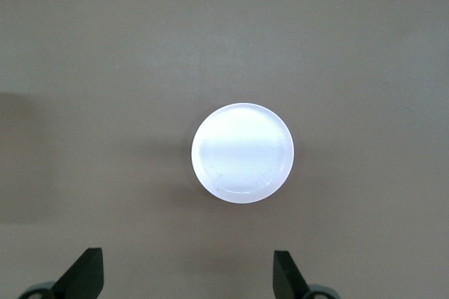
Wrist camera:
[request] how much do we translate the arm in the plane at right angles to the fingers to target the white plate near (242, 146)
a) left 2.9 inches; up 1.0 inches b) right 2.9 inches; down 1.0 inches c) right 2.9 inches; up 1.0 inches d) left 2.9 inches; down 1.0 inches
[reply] c) right 2.9 inches; up 1.0 inches
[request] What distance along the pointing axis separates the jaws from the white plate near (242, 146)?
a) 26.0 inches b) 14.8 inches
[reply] b) 14.8 inches
